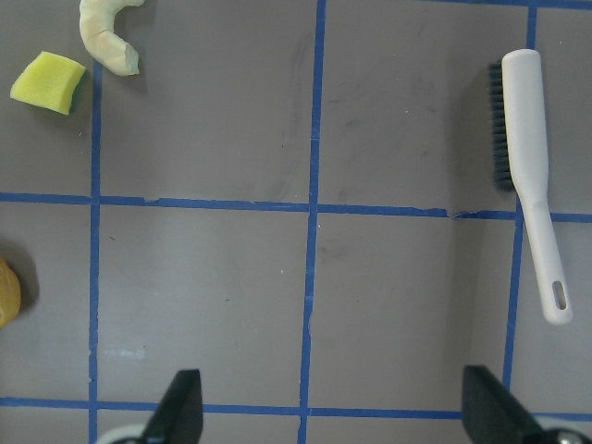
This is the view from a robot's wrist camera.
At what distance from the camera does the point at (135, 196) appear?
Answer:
Measured from the camera, the point at (135, 196) is 48.0 centimeters away.
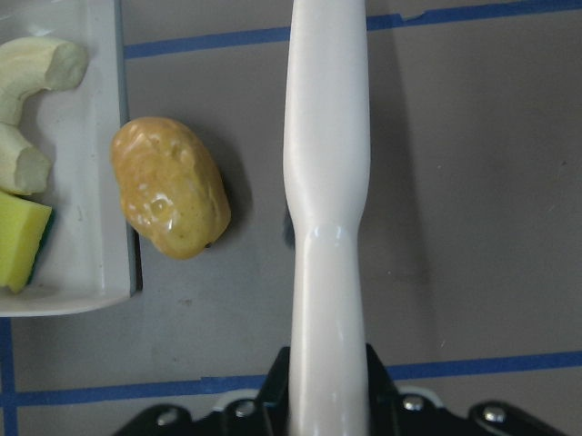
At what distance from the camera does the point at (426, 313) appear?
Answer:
Measured from the camera, the point at (426, 313) is 27.8 centimeters away.
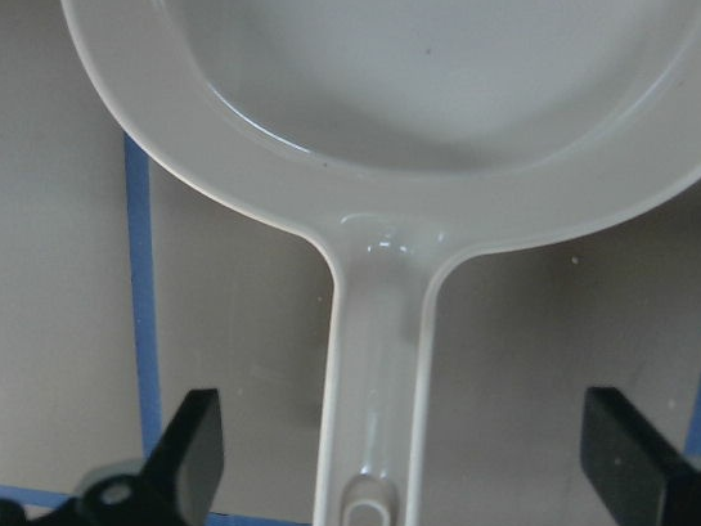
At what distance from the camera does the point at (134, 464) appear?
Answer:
Measured from the camera, the point at (134, 464) is 28.4 centimeters away.
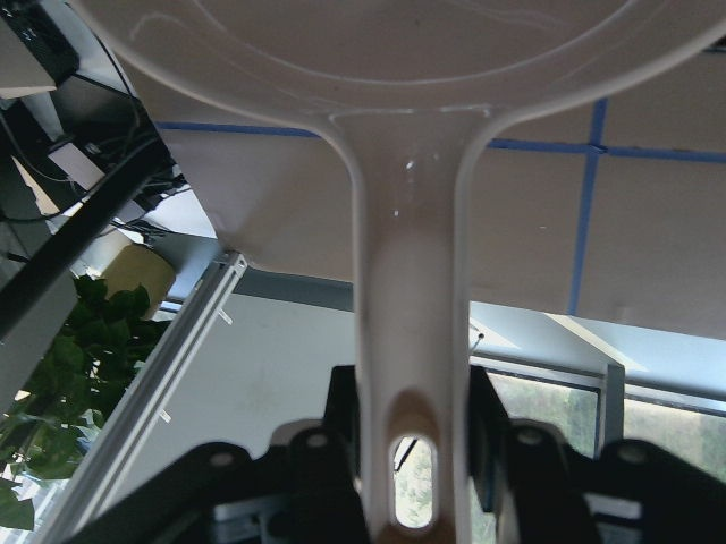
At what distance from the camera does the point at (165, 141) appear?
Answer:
Measured from the camera, the point at (165, 141) is 70.0 centimeters away.
